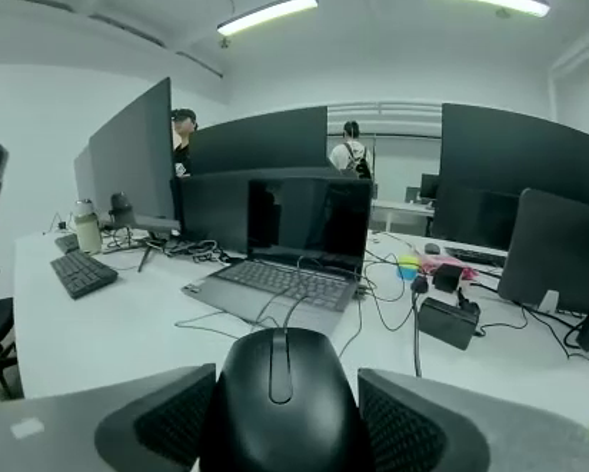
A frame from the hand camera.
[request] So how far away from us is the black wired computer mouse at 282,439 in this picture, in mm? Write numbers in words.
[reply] fifty millimetres
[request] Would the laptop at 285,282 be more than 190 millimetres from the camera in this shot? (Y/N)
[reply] Y
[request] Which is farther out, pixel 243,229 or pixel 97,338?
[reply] pixel 243,229
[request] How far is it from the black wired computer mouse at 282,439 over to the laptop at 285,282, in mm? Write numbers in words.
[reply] three hundred eighty-nine millimetres
